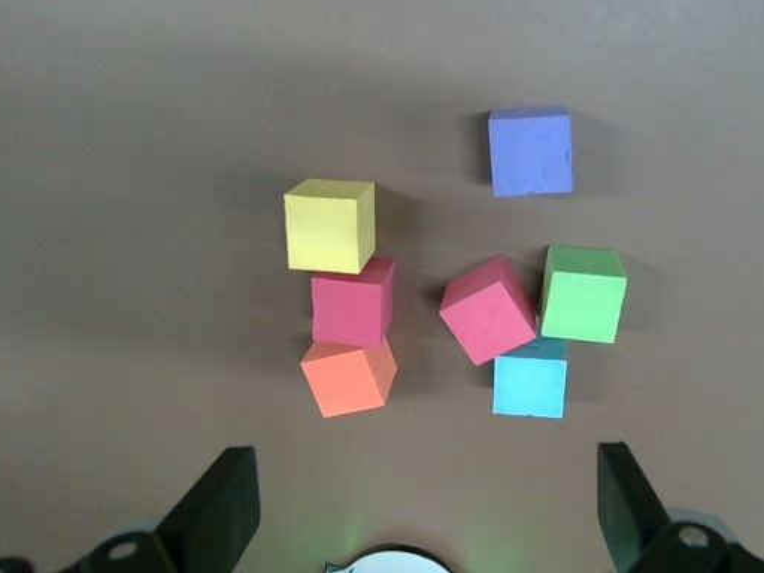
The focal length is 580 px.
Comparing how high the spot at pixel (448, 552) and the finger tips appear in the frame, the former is lower.
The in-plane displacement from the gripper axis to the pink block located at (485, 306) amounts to 29 millimeters to the right and 29 millimeters down.
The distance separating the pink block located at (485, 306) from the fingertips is 308 millimeters.
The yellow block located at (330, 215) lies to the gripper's left.
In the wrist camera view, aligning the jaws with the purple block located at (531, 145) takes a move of 61 millimeters to the right and 99 millimeters up.
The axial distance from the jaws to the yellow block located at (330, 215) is 298 millimeters.
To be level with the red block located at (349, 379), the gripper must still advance 331 millimeters.
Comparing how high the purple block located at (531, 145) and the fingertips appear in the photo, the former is higher.
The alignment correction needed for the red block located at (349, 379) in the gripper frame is 88 millimeters to the left and 100 millimeters down.
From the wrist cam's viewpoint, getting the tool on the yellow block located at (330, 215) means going up.
